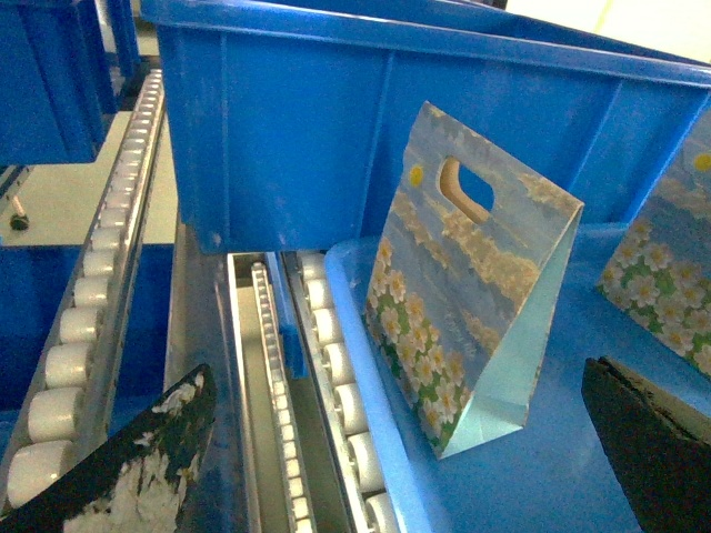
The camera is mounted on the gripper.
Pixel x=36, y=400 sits 10.1 inches from the camera.
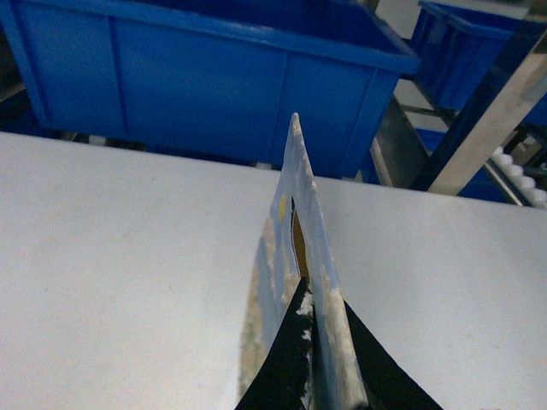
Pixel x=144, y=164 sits 14.0 inches from the camera.
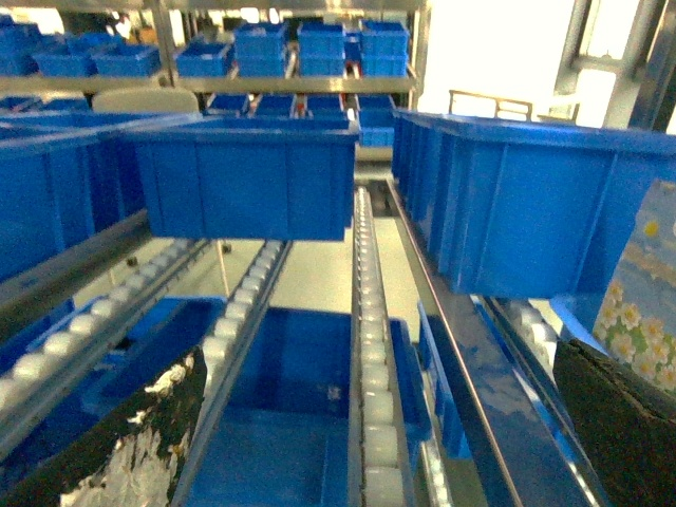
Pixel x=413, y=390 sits 26.6 inches from the camera.
